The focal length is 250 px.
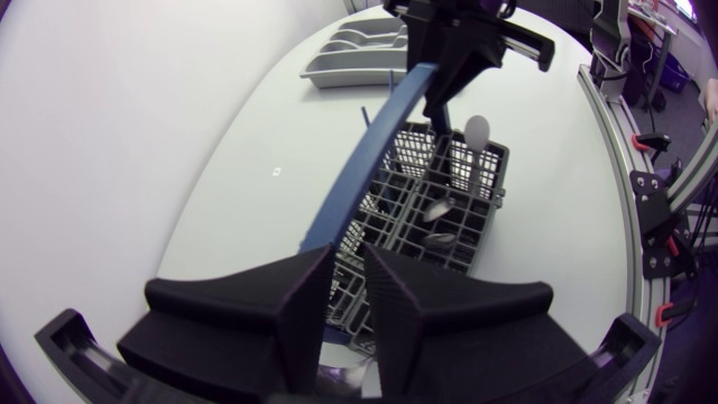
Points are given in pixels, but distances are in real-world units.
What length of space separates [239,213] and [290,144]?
17.4 cm

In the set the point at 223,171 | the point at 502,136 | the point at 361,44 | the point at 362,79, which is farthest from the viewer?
the point at 361,44

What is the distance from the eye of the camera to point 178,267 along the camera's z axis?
0.440 m

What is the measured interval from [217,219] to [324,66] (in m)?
0.442

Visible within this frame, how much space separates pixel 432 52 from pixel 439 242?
0.519ft

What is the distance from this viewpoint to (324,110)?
0.531 metres

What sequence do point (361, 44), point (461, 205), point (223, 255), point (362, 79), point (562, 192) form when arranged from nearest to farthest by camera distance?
1. point (461, 205)
2. point (562, 192)
3. point (223, 255)
4. point (362, 79)
5. point (361, 44)

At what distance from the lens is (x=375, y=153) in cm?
13.3

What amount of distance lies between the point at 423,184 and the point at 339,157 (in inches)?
9.40

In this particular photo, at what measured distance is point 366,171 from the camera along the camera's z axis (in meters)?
0.129

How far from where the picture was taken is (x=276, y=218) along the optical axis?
0.418m

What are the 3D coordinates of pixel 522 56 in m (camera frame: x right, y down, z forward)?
(0.396, -0.288, 0.428)

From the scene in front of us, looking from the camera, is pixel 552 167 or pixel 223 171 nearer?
pixel 552 167

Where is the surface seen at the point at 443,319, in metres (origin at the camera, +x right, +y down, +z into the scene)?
(0.018, 0.025, 0.040)

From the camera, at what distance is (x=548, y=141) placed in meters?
0.313

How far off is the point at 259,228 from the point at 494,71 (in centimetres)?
55.4

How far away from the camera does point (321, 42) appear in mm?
754

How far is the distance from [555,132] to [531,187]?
0.421 ft

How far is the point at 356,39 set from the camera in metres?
0.630

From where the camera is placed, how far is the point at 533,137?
1.073ft

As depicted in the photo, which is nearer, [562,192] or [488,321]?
[488,321]

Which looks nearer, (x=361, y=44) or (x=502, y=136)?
(x=502, y=136)

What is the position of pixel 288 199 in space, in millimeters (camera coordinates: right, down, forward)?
(-103, 28, 431)
